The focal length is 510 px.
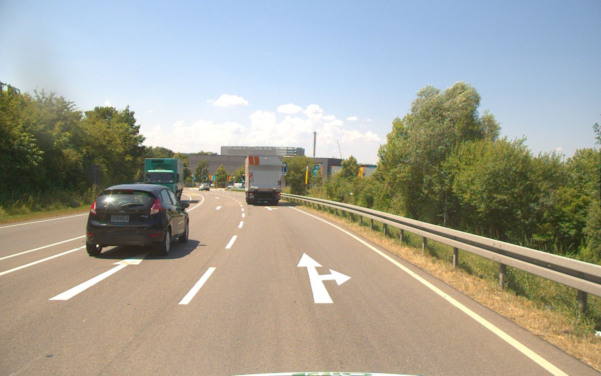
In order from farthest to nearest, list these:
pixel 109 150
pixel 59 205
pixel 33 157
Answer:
pixel 109 150 → pixel 33 157 → pixel 59 205

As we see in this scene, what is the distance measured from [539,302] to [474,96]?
1352 inches

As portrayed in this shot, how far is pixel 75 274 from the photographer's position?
8.84 meters

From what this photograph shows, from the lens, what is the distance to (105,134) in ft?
160

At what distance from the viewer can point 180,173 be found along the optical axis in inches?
1645

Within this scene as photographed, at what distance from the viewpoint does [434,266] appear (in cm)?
982

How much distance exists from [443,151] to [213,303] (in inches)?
1256

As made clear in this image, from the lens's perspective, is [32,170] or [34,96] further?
[34,96]

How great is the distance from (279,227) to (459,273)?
32.6 feet

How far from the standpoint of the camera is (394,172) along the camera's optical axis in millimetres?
39538

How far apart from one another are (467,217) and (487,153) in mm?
5550

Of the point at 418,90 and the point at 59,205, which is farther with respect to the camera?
the point at 418,90

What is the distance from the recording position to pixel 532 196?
26.3 metres

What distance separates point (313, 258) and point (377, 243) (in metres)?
3.51

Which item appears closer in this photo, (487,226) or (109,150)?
(487,226)

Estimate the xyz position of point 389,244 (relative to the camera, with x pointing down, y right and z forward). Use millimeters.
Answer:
(1496, 2201, 13229)

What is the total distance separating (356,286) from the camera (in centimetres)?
787

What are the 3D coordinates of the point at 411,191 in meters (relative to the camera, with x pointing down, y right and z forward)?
(0.48, 8.25, 39.23)

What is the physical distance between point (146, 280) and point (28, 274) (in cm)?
213

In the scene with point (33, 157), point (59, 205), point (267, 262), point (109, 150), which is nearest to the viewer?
point (267, 262)

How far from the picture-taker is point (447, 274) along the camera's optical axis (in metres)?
9.03

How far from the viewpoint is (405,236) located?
13863mm

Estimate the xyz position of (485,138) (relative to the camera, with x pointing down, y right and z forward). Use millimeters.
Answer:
(-3083, 12479, 34923)
